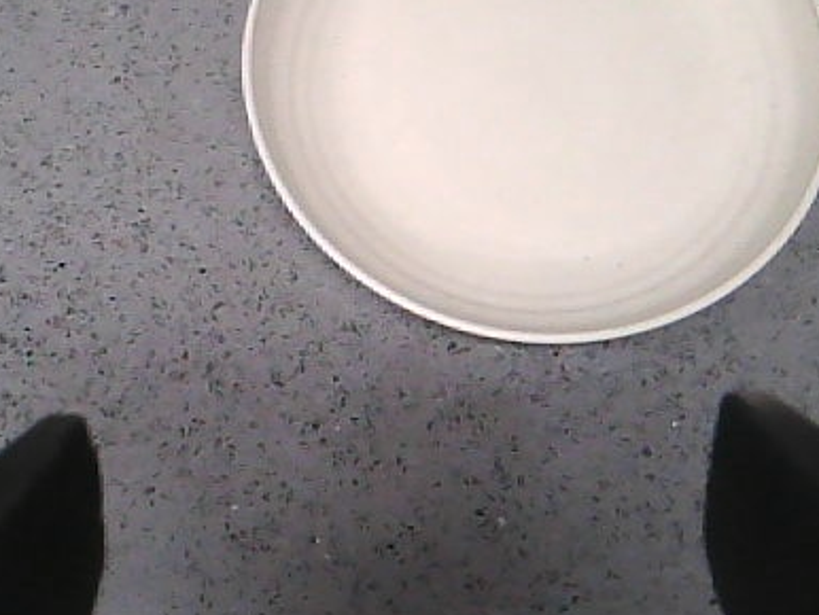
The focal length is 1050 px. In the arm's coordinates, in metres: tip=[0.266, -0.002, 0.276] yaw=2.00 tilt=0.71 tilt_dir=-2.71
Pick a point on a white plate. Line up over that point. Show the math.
White plate: at (542, 83)
Where the gripper would land: (388, 540)
Error right in the image ≈ 0.052 m
Error up in the image ≈ 0.150 m
Image right, in the arm's axes = (cos(yaw), sin(yaw)) = (cos(2.00), sin(2.00)) = (-0.416, 0.909)
Image up, in the arm's axes = (-sin(yaw), cos(yaw)) = (-0.909, -0.416)
Move = error right × image right + error up × image up = 0.052 × (-0.416, 0.909) + 0.150 × (-0.909, -0.416) = (-0.158, -0.015) m
New position = tip + move = (0.266, -0.002) + (-0.158, -0.015) = (0.108, -0.017) m
Distance to move = √((-0.158)² + (-0.015)²) = 0.159 m
Lined up before moving (within 0.02 m)? 0.159 ≥ 0.02, so no
